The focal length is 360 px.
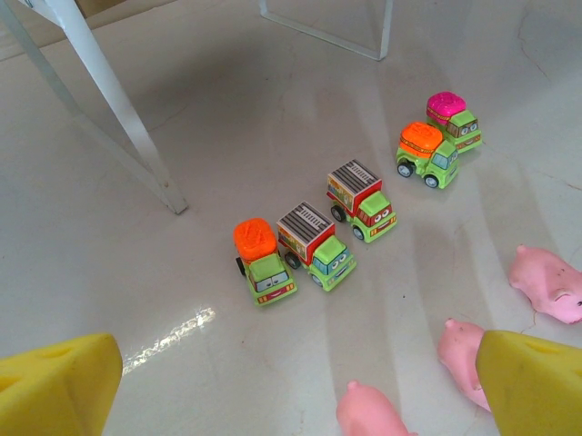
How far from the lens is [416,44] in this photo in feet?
1.36

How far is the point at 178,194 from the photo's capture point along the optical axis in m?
0.28

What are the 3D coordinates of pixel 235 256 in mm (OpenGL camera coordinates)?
(-41, -29, -263)

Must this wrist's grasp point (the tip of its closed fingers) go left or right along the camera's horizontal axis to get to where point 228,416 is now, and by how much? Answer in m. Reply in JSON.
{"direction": "left", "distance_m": 0.037}

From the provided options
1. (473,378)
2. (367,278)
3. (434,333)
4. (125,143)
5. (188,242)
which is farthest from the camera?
(125,143)

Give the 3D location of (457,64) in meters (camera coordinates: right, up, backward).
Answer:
(0.179, 0.166, -0.382)

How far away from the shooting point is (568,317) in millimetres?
203

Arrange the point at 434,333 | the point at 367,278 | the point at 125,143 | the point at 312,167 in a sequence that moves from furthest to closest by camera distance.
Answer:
1. the point at 125,143
2. the point at 312,167
3. the point at 367,278
4. the point at 434,333

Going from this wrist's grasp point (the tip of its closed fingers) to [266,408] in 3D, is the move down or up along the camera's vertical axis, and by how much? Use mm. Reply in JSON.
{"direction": "down", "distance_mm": 73}

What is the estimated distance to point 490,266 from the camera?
0.24m

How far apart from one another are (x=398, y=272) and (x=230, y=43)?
373mm

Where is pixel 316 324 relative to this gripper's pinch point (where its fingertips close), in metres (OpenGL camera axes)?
(0.015, -0.033, -0.133)

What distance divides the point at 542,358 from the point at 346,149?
0.26 metres

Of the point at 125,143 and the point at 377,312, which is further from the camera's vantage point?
the point at 125,143

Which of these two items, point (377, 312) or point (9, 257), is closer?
point (377, 312)

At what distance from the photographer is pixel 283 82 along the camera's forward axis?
0.39 m

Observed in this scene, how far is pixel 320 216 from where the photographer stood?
23.2 centimetres

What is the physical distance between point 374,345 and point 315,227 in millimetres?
80

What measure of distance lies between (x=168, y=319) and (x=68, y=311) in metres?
0.08

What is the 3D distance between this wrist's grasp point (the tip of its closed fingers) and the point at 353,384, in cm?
10.7

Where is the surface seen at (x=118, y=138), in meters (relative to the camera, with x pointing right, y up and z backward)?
(-0.176, 0.081, -0.362)

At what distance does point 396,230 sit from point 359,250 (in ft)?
0.11

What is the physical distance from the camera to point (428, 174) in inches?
10.96

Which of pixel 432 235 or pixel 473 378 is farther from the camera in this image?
pixel 432 235

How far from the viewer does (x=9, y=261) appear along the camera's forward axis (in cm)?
28.1

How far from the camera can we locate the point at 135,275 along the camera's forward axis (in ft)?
0.86

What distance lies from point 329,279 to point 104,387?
158mm
